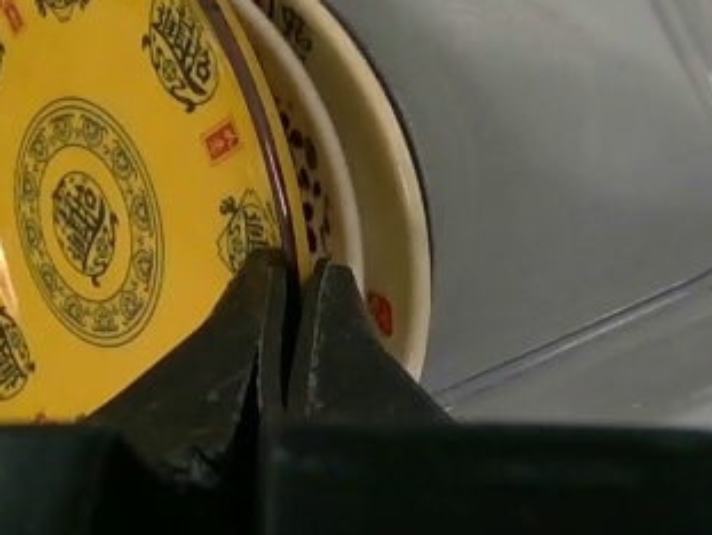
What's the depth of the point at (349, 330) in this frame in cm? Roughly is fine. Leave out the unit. 11
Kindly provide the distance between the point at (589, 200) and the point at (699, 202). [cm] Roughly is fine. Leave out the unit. 3
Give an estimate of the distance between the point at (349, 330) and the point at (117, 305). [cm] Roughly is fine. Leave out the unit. 10
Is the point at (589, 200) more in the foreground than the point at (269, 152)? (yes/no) no
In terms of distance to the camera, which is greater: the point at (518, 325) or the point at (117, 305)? point at (518, 325)
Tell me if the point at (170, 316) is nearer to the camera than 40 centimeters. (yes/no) yes
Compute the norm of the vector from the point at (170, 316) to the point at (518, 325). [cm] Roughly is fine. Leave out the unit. 11
